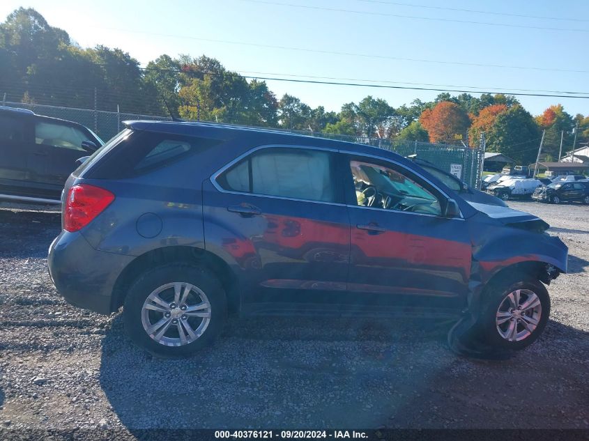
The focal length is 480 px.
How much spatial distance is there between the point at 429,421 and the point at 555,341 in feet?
7.78

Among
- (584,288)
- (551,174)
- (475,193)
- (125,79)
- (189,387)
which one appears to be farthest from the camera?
(551,174)

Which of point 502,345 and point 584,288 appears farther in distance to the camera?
point 584,288

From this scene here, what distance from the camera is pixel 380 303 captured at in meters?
4.29

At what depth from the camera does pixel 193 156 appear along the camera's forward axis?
13.1ft

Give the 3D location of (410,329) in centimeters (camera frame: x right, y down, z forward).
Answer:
(122, 115, 501)

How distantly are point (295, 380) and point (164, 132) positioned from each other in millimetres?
2306

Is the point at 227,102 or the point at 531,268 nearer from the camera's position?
the point at 531,268

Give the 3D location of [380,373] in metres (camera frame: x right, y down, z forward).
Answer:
(0.72, 1.29, 4.00)

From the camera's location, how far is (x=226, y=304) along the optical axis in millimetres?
4031

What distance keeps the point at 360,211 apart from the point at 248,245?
3.37 ft

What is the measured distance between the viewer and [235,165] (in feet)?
13.2

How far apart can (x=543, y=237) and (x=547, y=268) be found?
0.32m

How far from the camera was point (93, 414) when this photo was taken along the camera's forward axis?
3184 mm

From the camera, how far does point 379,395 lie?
3660 mm

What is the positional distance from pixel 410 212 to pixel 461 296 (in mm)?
934

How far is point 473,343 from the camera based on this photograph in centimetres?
462

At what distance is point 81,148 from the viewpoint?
905cm

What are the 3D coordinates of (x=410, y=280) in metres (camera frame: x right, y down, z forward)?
(1.04, 0.54, 4.27)

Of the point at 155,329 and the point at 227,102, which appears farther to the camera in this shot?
the point at 227,102

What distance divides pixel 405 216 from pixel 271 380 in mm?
1822

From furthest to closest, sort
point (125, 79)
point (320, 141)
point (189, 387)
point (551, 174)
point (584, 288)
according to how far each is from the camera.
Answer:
point (551, 174), point (125, 79), point (584, 288), point (320, 141), point (189, 387)

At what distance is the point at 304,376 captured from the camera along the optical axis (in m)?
3.88
